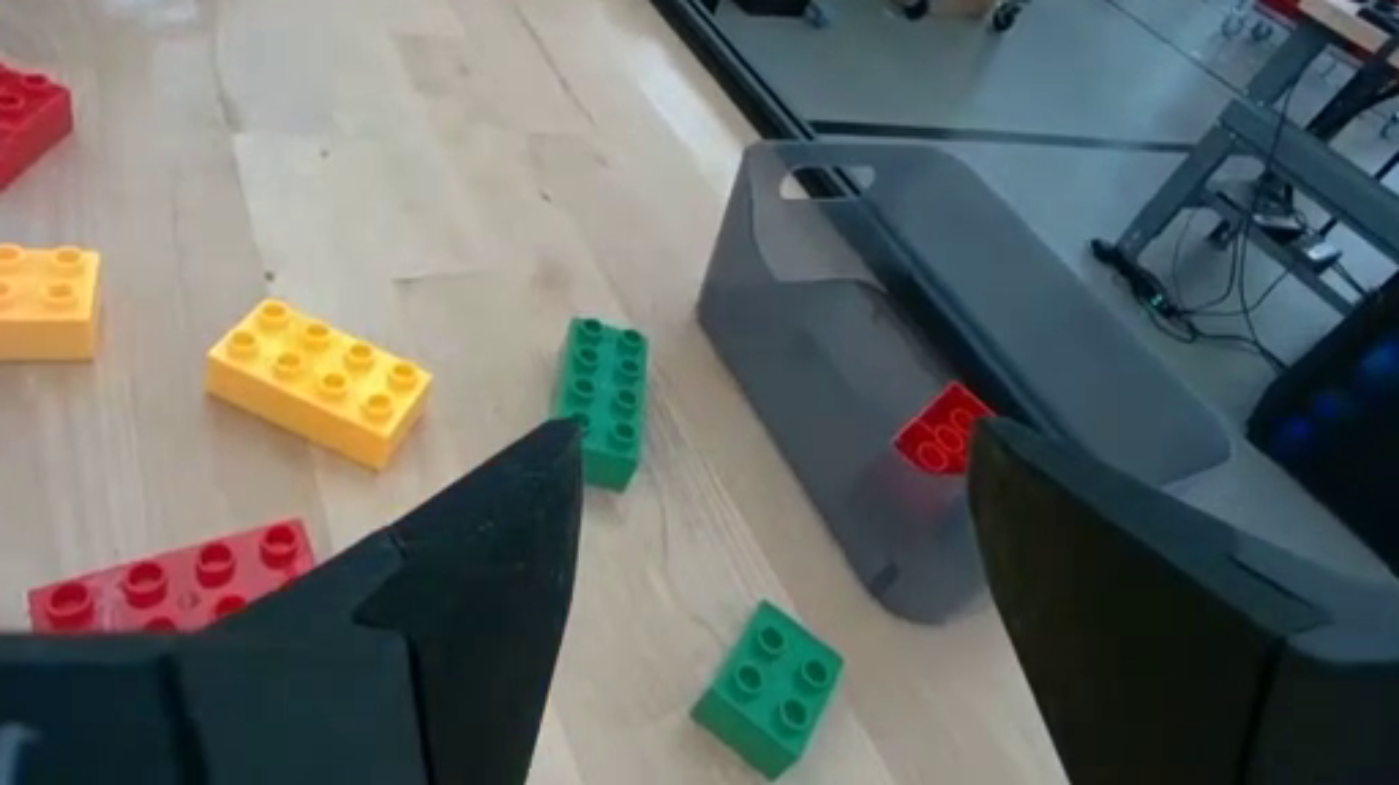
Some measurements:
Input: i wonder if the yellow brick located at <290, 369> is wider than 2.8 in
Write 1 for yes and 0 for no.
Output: 0
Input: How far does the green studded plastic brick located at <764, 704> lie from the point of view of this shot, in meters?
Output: 0.257 m.
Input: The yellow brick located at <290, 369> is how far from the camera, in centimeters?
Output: 27.9 cm.
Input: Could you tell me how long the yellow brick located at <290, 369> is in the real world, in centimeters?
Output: 6.5 cm.
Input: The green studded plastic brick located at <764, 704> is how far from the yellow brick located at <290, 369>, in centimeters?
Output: 17.8 cm.
